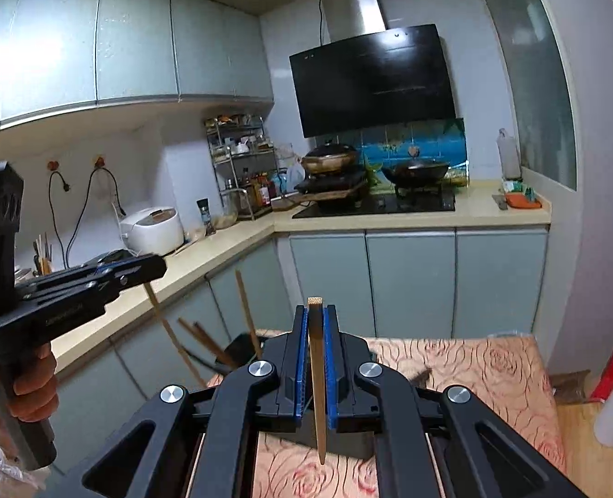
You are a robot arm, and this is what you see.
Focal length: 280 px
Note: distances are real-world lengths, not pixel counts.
How far is the spot at [396, 229] located from the spot at [285, 346]? roughly 104.1 cm
What distance separates the spot at [492, 420] from the spot at [516, 92]? roughly 153.6 cm
Could you estimate how far the spot at [285, 346] is from the camera? roughly 9.4 cm
please estimate depth for the spot at [445, 272] roughly 102.1 cm
